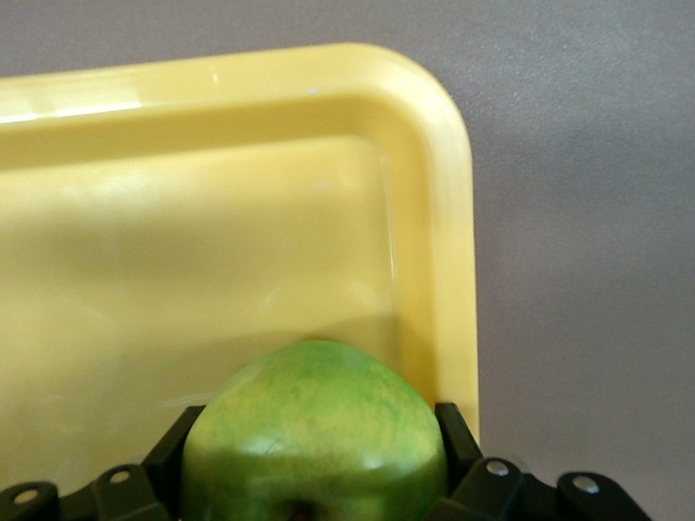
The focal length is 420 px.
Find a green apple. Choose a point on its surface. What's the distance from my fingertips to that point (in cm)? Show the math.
Where the fingertips would meet: pixel (322, 415), depth: about 16.4 cm
Green apple: pixel (317, 434), depth: about 10.8 cm
Forward = object depth - fingertip depth = 10.8 - 16.4 = -5.6 cm
Right of the fingertips: about 0.2 cm
Down from the fingertips: about -1.5 cm
Distance = sqrt(forward^2 + right^2 + down^2) = sqrt((-5.6)^2 + 0.2^2 + (-1.5)^2) = 5.8 cm
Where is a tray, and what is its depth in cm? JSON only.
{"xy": [209, 212], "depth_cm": 15.5}
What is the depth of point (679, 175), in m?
0.16
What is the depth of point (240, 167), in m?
0.15
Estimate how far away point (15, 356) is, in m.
0.17
